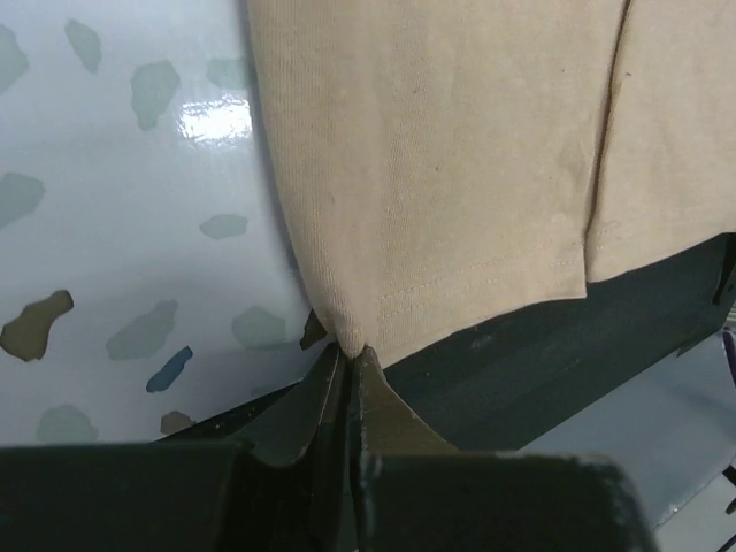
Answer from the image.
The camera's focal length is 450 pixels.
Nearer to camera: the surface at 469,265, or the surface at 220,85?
the surface at 220,85
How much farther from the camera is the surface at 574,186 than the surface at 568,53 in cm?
~2.6 cm
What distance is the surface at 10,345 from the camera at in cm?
~10.0 cm
